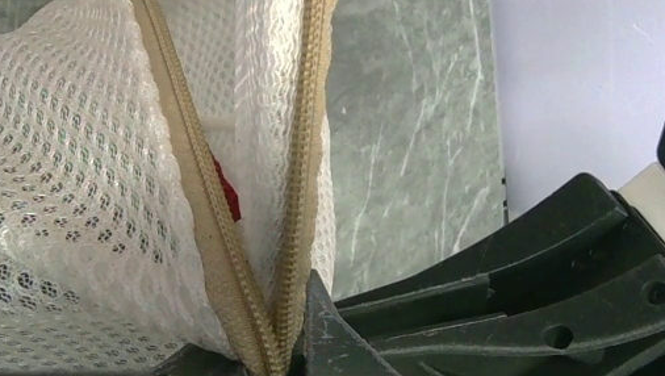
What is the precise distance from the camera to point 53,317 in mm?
114

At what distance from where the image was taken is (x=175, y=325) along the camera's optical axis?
0.11 meters

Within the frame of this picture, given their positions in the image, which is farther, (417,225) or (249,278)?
(417,225)

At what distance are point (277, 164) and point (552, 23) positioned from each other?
0.64 meters

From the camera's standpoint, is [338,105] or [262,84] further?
[338,105]

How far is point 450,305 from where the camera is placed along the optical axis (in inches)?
8.02

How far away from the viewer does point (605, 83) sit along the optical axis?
63.4 centimetres

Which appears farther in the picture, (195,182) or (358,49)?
(358,49)

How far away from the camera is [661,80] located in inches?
23.45

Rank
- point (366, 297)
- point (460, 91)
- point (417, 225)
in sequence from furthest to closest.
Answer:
1. point (460, 91)
2. point (417, 225)
3. point (366, 297)

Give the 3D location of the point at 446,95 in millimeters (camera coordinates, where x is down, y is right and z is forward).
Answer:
(-95, 117, 593)

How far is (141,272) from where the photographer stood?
4.44 inches

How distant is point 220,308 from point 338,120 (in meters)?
0.39

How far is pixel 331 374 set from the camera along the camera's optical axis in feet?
0.26

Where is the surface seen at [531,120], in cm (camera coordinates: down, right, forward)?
(-8.2, 24.4, 70.5)

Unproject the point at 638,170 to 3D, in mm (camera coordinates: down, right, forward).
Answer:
(-19, 337, 633)

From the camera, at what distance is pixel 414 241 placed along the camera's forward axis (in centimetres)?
56.8

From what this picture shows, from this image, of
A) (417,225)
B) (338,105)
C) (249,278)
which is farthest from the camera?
(417,225)

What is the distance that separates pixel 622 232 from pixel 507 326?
2.30 inches

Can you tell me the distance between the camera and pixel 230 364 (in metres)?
0.08

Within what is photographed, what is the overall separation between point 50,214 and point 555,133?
0.66 m

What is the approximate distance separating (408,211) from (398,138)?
0.07 meters

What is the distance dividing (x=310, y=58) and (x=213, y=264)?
0.04 m
